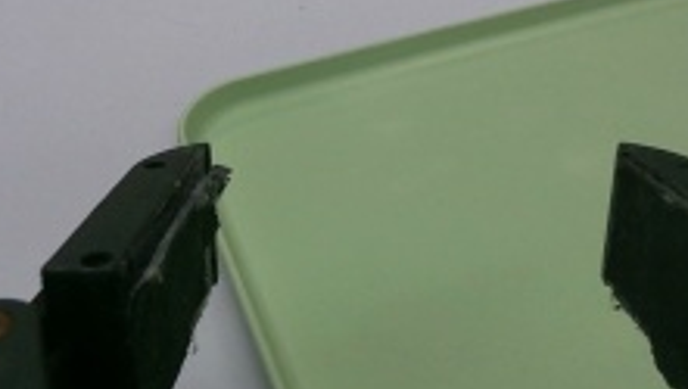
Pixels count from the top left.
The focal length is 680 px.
Looking at this photo, is the spot at pixel (468, 110) farther from the camera than the spot at pixel (446, 219)? Yes.
Looking at this photo, is the spot at pixel (57, 10) farther from the camera than the spot at pixel (574, 206)? Yes.
Looking at this photo, is the spot at pixel (356, 135) farther from the camera than the spot at pixel (38, 35)? No.
camera to the spot at pixel (602, 51) distance pls
(in cm) Roughly 33.6 cm.
